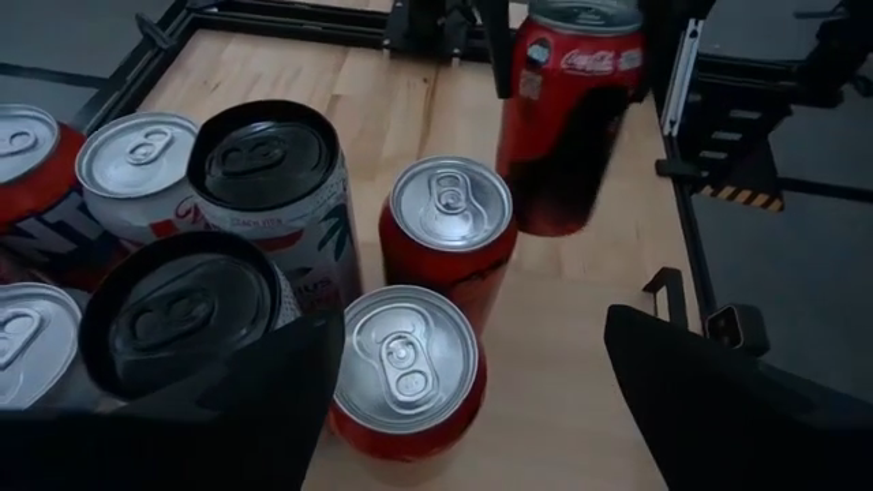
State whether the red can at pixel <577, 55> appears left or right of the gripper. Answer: Right.
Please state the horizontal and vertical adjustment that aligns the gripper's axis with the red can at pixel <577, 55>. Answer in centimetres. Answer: 5.0 centimetres to the right, then 7.0 centimetres up.
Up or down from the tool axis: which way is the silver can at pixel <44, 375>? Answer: Down.
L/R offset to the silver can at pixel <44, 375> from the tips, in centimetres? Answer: 13.7 centimetres to the left.
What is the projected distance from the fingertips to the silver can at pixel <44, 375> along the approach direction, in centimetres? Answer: 2.1 centimetres.
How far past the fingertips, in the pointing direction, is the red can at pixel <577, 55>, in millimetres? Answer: 112 millimetres.
